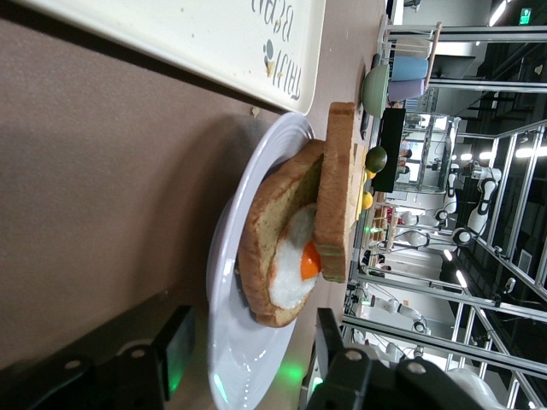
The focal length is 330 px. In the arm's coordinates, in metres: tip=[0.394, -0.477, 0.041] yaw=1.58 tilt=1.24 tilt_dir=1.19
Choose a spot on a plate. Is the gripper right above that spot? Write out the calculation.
Plate: pixel (224, 283)
Going straight down, the gripper lands at: (224, 325)
Gap right in the image ≈ 0.000 m
Gap up in the image ≈ 0.028 m
Image right, in the arm's axes = (cos(yaw), sin(yaw)) = (cos(1.58), sin(1.58)) = (-0.009, 1.000)
Image up, in the arm's axes = (-sin(yaw), cos(yaw)) = (-1.000, -0.009)
Move = gap right × image right + gap up × image up = 0.000 × (-0.009, 1.000) + 0.028 × (-1.000, -0.009) = (-0.028, 0.000) m
New position = tip + move = (0.394, -0.477) + (-0.028, 0.000) = (0.366, -0.477) m
Length of the move = √((-0.028)² + 0.000²) = 0.028 m
Lined up (within 0.02 m)? 0.028 ≥ 0.02, so no
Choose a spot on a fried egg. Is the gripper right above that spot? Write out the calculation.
Fried egg: pixel (295, 265)
Going straight down, the gripper lands at: (224, 325)
Gap right in the image ≈ 0.090 m
Gap up in the image ≈ -0.022 m (measured in the arm's xy plane; from this camera angle, the point appears above the landing spot)
Image right, in the arm's axes = (cos(yaw), sin(yaw)) = (cos(1.58), sin(1.58)) = (-0.009, 1.000)
Image up, in the arm's axes = (-sin(yaw), cos(yaw)) = (-1.000, -0.009)
Move = gap right × image right + gap up × image up = 0.090 × (-0.009, 1.000) + (-0.022) × (-1.000, -0.009) = (0.021, 0.090) m
New position = tip + move = (0.394, -0.477) + (0.021, 0.090) = (0.415, -0.387) m
Length of the move = √(0.021² + 0.090²) = 0.092 m
Lined up (within 0.02 m)? 0.092 ≥ 0.02, so no
